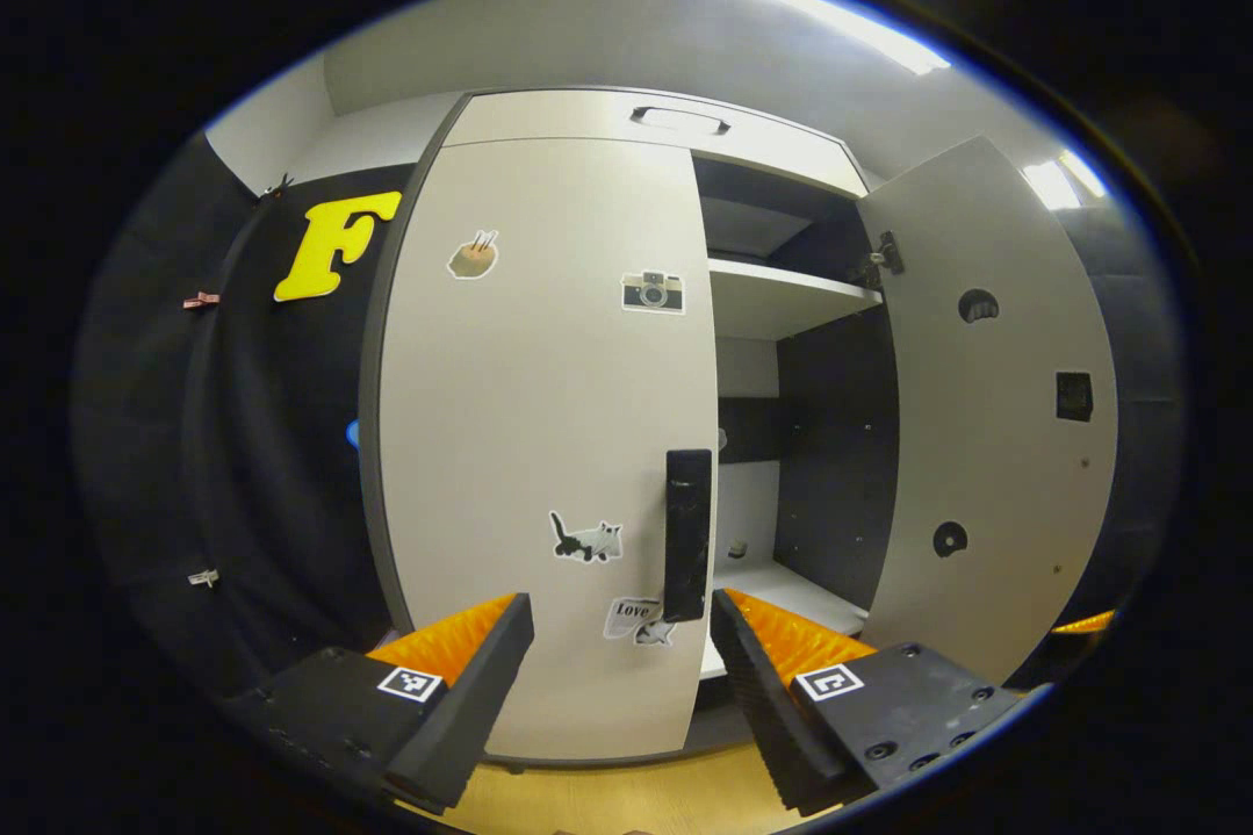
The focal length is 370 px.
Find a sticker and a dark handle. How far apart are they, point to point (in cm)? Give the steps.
Sticker: pixel (583, 546), depth ≈ 25.2 cm
Dark handle: pixel (686, 470), depth ≈ 22.7 cm
Difference across the image ≈ 9.5 cm
Depth difference = 25.2 - 22.7 = 2.5 cm
Straight-line distance = sqrt(difference across the image^2 + depth difference^2) = sqrt(9.5^2 + 2.5^2) = 9.8 cm
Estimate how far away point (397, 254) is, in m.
0.238
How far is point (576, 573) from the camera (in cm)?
25.1
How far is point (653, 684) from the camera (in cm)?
25.8
